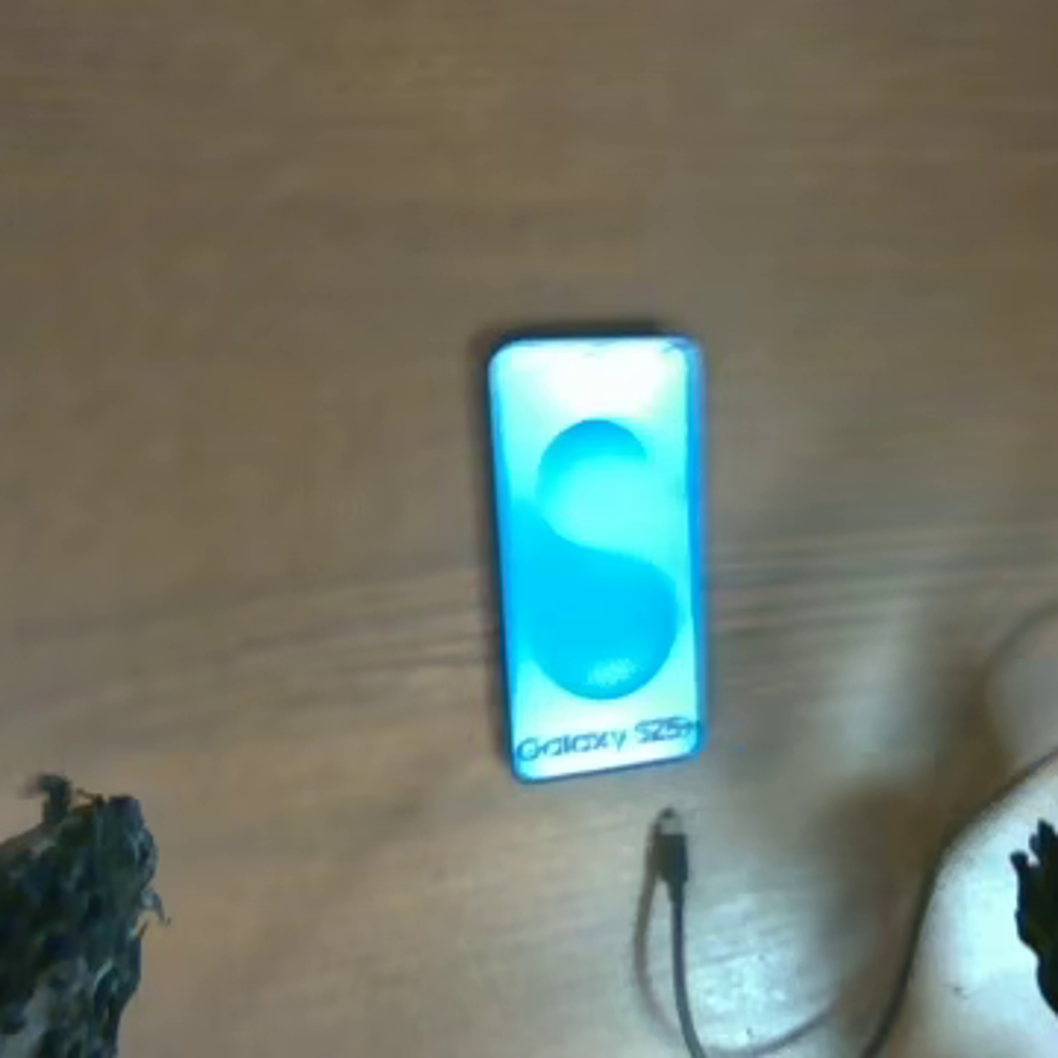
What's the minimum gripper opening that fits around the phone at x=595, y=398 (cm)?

7.5 cm

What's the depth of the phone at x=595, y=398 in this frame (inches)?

13.3 in

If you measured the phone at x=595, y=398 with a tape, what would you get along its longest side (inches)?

6.2 in

